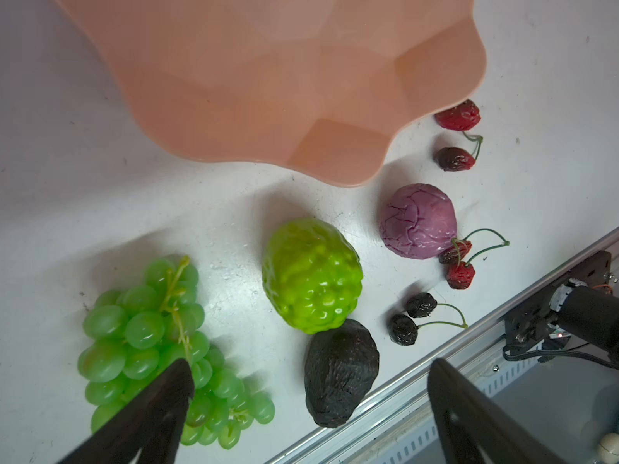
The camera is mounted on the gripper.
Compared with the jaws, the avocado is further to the right in the image.
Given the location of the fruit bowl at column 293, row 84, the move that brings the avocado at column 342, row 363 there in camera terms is 0.036 meters to the left, 0.187 meters up and 0.028 meters back.
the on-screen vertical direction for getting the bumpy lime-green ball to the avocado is down
